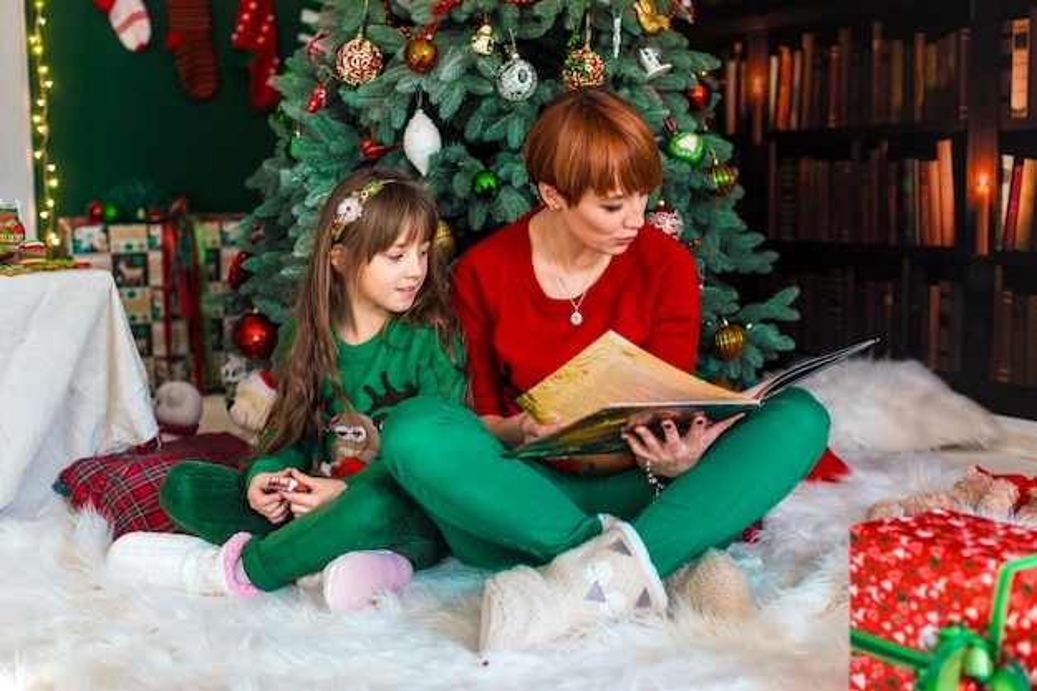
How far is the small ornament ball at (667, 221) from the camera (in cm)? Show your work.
Endpoints: (649, 209), (681, 236)
Physical size: about 8.0 cm
Size in pixels = sqrt((681 - 649)^2 + (236 - 209)^2) = 42 px
Focal length: about 1260 px
Distance = focal length * physical size / size in pixels = 1260 * 8.0 / 42 = 240.0 cm
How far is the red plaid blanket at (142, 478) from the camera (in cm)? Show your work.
Endpoints: (54, 487), (242, 465)
Physical size: about 33.0 cm
Size in pixels = sqrt((242 - 54)^2 + (487 - 465)^2) = 189 px
Distance = focal length * physical size / size in pixels = 1260 * 33.0 / 189 = 220.0 cm
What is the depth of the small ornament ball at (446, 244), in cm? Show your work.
Endpoints: (445, 221), (445, 263)
Physical size: about 7.9 cm
Size in pixels = 263 - 221 = 42 px
Distance = focal length * physical size / size in pixels = 1260 * 7.9 / 42 = 237.0 cm
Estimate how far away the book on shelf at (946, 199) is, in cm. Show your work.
Endpoints: (943, 139), (949, 246)
Physical size: about 27.9 cm
Size in pixels = sqrt((949 - 943)^2 + (246 - 139)^2) = 107 px
Distance = focal length * physical size / size in pixels = 1260 * 27.9 / 107 = 328.5 cm
